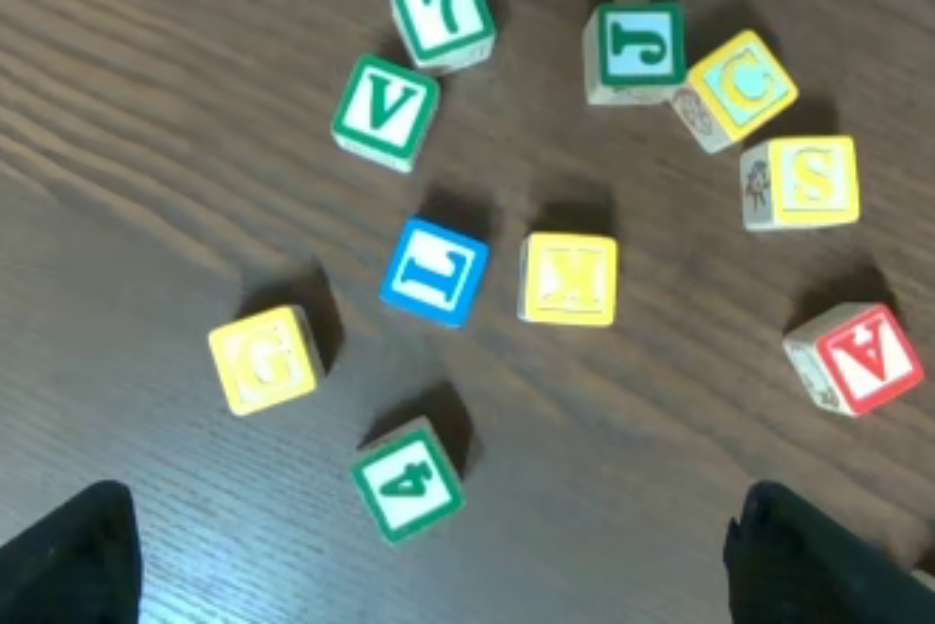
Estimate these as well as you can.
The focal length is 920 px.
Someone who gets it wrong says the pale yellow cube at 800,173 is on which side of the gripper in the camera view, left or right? left
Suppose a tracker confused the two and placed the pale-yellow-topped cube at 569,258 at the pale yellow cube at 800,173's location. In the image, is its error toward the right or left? right
